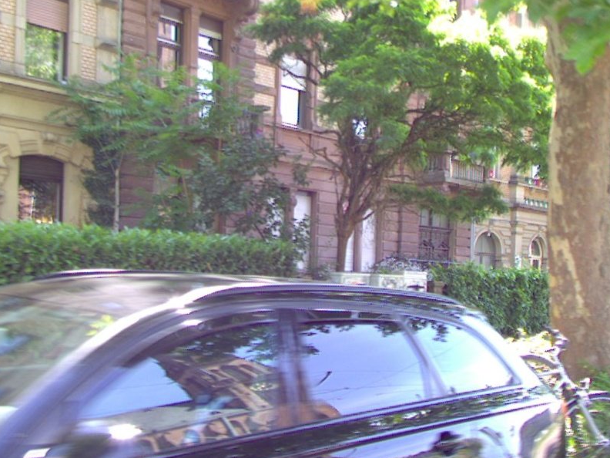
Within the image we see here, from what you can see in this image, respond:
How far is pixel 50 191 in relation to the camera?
60.9 feet

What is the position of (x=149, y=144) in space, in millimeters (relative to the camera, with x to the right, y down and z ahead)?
(-3016, -1543, 14591)

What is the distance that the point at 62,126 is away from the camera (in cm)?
1631

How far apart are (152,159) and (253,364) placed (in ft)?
36.1

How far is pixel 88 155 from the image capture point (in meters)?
16.8

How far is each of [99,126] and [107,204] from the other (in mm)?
1643

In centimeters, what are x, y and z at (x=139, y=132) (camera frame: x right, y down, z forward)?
(-319, -177, 1456)

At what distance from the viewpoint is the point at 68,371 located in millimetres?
3394

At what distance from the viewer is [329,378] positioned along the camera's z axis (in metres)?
4.64

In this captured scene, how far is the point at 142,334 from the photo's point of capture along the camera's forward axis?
221 centimetres

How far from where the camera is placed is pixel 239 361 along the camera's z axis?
407 cm

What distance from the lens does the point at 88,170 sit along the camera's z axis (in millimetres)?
16765

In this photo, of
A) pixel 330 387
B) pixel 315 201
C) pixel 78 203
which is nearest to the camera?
pixel 330 387

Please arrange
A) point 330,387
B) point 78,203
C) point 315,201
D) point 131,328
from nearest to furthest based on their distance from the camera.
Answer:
1. point 131,328
2. point 330,387
3. point 78,203
4. point 315,201

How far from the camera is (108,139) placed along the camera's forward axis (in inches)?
673

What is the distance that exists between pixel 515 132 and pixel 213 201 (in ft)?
19.6

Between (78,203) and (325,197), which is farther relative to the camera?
(325,197)

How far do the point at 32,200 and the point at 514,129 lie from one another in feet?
35.1

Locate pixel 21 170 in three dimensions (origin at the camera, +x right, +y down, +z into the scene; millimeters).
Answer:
(-6063, -1195, 15976)

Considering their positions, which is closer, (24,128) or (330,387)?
(330,387)

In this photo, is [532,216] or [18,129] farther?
[532,216]

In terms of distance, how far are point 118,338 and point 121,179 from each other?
15.5 m

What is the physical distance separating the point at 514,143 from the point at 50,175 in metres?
9.70
